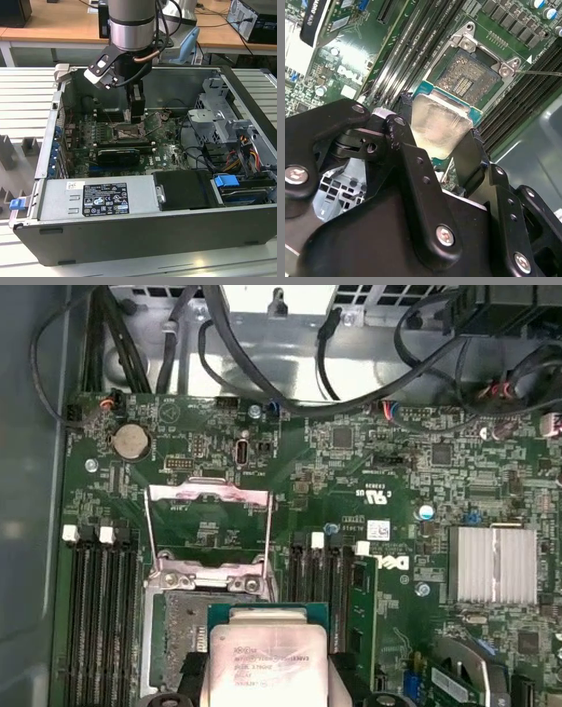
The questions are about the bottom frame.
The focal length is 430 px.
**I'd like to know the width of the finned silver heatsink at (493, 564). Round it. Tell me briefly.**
0.05 metres wide.

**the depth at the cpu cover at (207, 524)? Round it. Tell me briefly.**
I'd say 0.25 metres.

